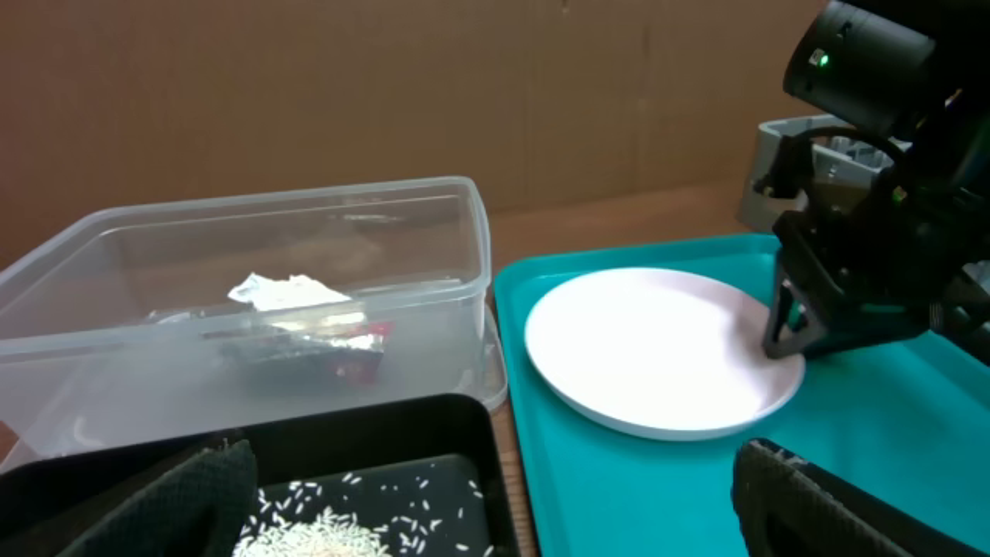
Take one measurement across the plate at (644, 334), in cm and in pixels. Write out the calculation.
Physical size ≈ 18.5 cm
Edges: (524, 331), (802, 377)
Size in pixels = √((802 - 524)² + (377 - 331)²) = 282 px
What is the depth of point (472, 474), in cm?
29.0
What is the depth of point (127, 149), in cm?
51.9
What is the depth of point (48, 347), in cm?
26.0
